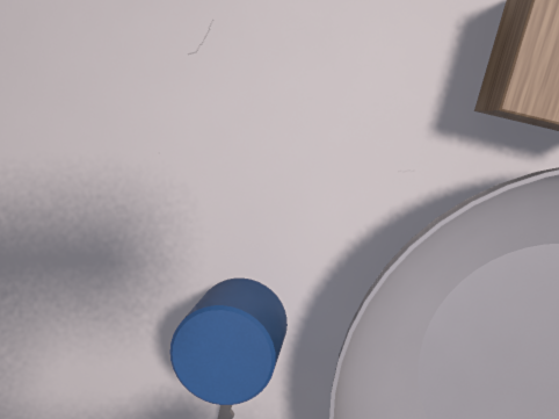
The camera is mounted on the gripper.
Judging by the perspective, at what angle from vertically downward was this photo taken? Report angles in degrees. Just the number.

12

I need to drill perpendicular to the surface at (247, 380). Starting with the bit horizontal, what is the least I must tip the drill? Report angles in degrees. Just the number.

90

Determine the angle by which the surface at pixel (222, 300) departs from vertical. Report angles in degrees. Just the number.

0

